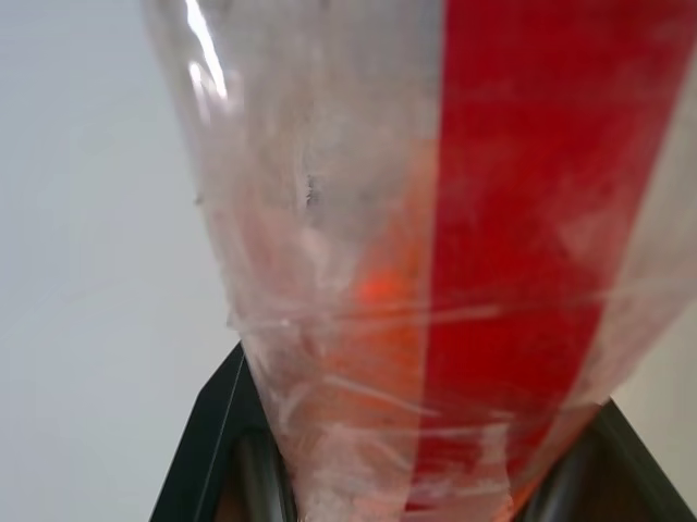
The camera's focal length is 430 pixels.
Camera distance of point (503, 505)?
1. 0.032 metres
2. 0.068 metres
2
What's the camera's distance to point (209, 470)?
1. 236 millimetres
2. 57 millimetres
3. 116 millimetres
2
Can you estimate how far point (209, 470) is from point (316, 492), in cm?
1.9 centimetres
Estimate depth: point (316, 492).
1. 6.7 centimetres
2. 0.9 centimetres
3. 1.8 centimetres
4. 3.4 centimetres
1
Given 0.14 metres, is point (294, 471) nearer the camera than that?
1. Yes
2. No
1
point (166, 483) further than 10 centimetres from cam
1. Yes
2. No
2
